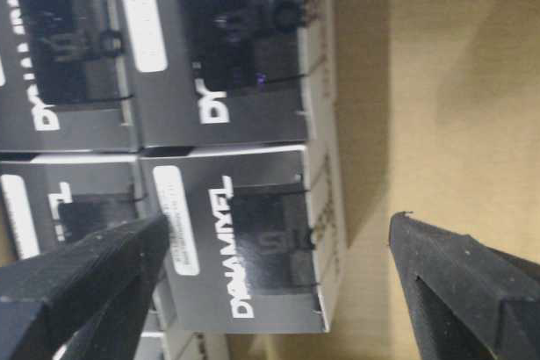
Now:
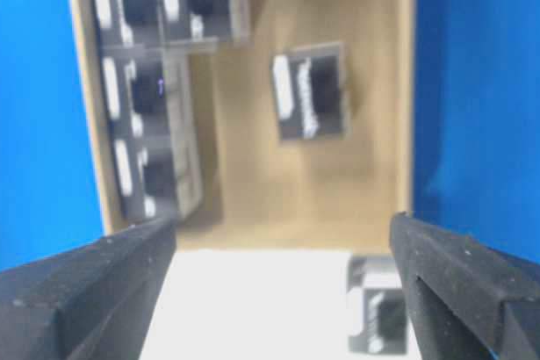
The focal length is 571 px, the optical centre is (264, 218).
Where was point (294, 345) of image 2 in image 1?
out of view
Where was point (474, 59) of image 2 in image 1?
out of view
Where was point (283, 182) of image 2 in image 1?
[388, 355]
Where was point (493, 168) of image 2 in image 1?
out of view
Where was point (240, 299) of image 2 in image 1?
out of view
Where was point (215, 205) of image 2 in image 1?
out of view
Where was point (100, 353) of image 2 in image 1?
on the gripper
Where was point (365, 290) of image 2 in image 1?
out of view
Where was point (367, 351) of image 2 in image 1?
out of view
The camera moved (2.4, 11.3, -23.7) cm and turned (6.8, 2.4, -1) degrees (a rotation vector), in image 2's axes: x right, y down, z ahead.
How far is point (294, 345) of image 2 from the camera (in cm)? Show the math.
In image 1: out of view, so can't triangulate
Depth by eye ≈ 50.5 cm
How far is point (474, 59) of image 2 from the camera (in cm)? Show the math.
In image 1: out of view, so can't triangulate
Depth by eye ≈ 40.7 cm
